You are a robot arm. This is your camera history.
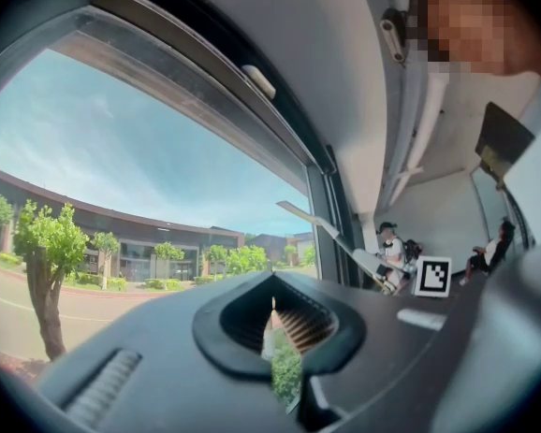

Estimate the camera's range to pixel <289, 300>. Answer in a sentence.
The depth at pixel <289, 300> is 3.5 inches.

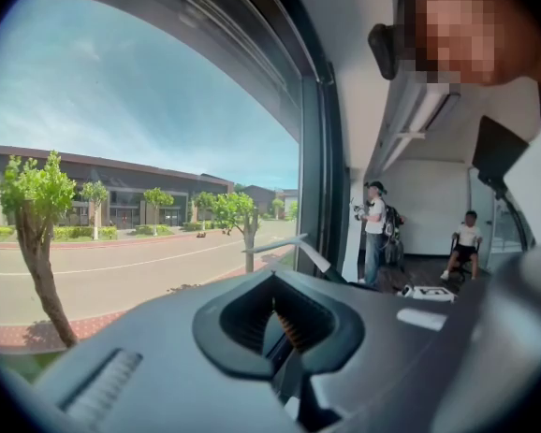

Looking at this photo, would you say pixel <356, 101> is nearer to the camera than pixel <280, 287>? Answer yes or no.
no

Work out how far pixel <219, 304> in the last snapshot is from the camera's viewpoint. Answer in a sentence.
The camera is separated from pixel <219, 304> in the last snapshot by 2.6 inches.

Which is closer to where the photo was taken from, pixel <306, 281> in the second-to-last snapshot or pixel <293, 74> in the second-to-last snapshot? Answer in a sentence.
For pixel <306, 281> in the second-to-last snapshot versus pixel <293, 74> in the second-to-last snapshot, closer to the camera is pixel <306, 281> in the second-to-last snapshot.

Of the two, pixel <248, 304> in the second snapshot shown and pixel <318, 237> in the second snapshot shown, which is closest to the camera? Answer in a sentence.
Of pixel <248, 304> in the second snapshot shown and pixel <318, 237> in the second snapshot shown, the lower depth value goes to pixel <248, 304> in the second snapshot shown.

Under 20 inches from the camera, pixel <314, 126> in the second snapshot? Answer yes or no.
yes

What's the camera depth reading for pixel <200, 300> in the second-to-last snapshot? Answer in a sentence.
The estimated depth of pixel <200, 300> in the second-to-last snapshot from the camera is 2.6 inches.

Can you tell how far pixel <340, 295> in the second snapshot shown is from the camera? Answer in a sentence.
From the lens, pixel <340, 295> in the second snapshot shown is about 2.8 inches away.

